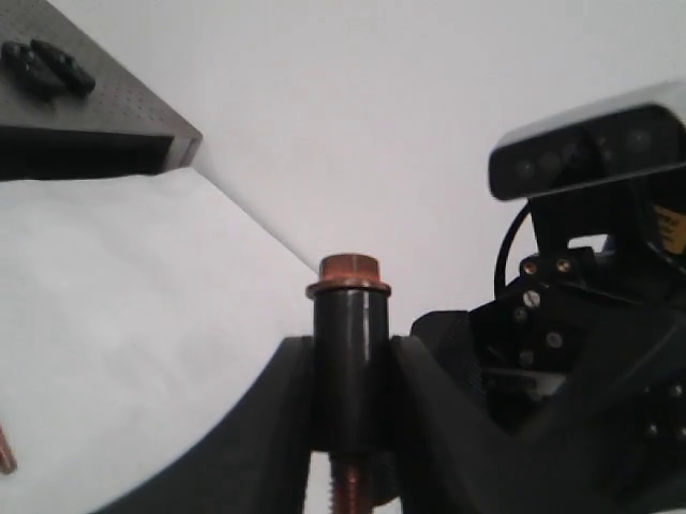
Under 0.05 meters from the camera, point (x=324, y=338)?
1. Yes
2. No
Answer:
2. No
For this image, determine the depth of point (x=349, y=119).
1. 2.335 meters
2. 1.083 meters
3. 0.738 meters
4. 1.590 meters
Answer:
3. 0.738 meters
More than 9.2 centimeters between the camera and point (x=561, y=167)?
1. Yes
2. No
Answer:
1. Yes
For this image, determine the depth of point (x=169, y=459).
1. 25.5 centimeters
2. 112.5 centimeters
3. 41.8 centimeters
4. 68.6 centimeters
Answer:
3. 41.8 centimeters
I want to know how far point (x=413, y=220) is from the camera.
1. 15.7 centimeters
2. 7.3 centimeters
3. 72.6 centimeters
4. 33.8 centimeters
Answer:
3. 72.6 centimeters
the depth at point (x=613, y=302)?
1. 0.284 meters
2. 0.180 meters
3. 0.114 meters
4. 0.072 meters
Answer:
2. 0.180 meters
